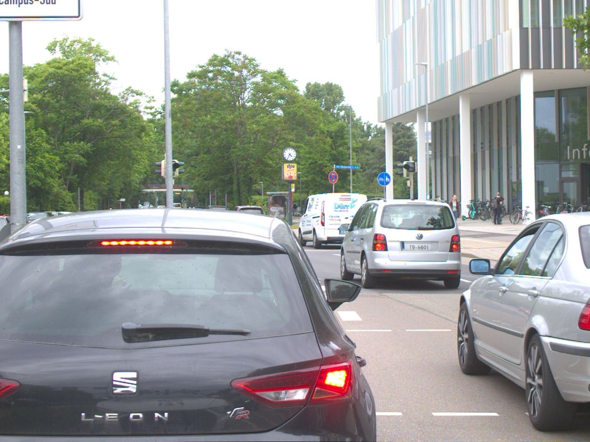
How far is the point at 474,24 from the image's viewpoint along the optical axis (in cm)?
7737

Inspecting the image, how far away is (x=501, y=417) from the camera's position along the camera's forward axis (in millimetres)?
8858

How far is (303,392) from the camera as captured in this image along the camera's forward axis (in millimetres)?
4213

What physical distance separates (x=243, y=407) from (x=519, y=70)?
64.9 m

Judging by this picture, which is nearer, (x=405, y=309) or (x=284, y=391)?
(x=284, y=391)

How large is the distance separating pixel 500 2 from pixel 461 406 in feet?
209

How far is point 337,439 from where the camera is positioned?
166 inches

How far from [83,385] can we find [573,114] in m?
77.7

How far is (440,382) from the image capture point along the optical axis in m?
10.5

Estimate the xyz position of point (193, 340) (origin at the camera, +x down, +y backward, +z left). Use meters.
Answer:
(0.39, -4.18, 0.34)

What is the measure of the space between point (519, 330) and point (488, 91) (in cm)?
7267

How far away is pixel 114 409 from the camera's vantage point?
13.3 ft

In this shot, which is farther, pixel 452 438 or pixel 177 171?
pixel 177 171

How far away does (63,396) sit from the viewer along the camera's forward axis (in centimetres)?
412

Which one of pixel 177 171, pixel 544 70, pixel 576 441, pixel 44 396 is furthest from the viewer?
pixel 544 70

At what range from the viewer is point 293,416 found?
13.8 feet

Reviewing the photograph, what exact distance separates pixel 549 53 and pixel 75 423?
6441cm

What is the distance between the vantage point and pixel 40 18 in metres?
15.9

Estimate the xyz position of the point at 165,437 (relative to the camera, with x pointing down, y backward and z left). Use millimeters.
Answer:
(689, -4031, 414)

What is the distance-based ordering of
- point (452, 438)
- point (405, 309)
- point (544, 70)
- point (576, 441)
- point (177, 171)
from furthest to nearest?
point (544, 70) > point (177, 171) > point (405, 309) > point (452, 438) > point (576, 441)

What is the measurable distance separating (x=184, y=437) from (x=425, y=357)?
8386mm

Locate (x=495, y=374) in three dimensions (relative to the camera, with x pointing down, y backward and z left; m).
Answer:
(1.19, -9.88, -1.56)

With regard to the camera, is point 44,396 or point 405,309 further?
point 405,309
